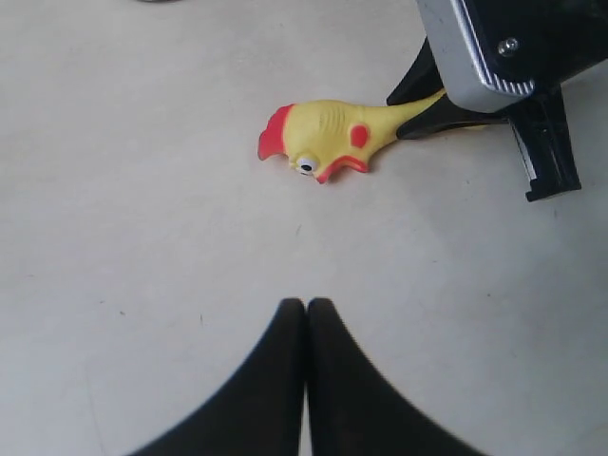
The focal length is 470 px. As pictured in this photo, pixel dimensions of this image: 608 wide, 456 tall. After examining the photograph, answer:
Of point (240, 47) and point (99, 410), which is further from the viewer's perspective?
point (240, 47)

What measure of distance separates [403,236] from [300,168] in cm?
8.3

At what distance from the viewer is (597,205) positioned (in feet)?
1.07

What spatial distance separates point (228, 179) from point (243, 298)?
0.274 ft

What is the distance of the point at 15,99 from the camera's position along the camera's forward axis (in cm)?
34.1

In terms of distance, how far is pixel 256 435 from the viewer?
62mm

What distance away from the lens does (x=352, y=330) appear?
0.29 metres

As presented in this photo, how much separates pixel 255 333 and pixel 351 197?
111mm

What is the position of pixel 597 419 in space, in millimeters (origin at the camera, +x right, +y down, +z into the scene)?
(175, 126, 279)

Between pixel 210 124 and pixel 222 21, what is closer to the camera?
pixel 210 124

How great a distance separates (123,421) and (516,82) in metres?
0.27

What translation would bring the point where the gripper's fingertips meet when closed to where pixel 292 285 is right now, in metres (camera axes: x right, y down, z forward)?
(-0.008, 0.019, 0.181)

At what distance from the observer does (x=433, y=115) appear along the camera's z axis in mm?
290

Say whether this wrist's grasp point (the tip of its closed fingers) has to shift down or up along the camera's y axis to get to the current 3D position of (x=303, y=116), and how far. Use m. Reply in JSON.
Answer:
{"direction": "up", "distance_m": 0.090}

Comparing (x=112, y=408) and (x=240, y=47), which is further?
(x=240, y=47)

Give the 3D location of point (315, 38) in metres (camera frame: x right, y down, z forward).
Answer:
(0.010, -0.132, 0.367)

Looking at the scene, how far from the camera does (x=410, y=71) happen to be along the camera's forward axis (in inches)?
12.26

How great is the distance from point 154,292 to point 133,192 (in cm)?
7.1

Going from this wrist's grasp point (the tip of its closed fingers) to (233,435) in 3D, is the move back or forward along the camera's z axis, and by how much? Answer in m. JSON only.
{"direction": "back", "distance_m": 0.058}

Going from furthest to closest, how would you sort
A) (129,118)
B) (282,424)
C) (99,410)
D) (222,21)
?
1. (222,21)
2. (129,118)
3. (99,410)
4. (282,424)

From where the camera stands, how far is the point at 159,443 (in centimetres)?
6.0

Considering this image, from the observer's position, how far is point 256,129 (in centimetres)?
33.9

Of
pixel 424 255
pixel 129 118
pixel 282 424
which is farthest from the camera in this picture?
pixel 129 118

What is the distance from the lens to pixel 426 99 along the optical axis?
32.2 centimetres

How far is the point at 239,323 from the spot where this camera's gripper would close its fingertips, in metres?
0.18

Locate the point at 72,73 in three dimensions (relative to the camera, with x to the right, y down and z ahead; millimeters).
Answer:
(-170, -99, 350)

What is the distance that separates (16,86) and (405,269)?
12.05 inches
